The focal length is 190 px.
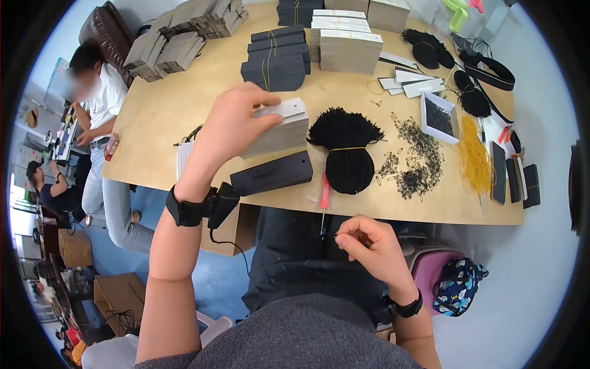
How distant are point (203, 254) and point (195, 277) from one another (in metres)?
0.219

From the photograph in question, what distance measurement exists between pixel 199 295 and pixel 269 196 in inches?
47.12

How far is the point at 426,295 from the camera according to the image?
19.21 inches

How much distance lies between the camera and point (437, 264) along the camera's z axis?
0.506m

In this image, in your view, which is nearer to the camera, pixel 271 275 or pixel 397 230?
pixel 271 275

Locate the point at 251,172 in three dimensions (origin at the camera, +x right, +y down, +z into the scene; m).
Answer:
(-0.067, -0.024, 0.275)

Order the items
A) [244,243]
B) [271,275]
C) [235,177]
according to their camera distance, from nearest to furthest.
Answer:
[235,177]
[271,275]
[244,243]

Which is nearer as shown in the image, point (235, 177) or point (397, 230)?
point (235, 177)

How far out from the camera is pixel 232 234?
751 mm

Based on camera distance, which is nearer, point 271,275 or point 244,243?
point 271,275

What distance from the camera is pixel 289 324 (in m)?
0.224

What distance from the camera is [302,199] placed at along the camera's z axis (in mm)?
331

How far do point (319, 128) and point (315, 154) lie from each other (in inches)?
1.88

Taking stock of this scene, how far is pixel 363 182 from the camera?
293 mm

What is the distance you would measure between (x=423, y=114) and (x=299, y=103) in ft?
0.928

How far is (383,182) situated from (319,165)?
0.123 metres

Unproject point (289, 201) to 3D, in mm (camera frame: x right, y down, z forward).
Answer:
(-12, 22, 334)

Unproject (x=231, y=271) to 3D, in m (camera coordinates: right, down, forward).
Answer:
(-0.383, 0.487, 0.992)

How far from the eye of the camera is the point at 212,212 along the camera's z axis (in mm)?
238

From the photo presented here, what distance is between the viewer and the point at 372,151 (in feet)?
1.088

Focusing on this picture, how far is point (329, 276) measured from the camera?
0.420 meters

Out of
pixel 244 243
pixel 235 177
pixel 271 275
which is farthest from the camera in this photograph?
pixel 244 243

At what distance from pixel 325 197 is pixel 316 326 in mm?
214
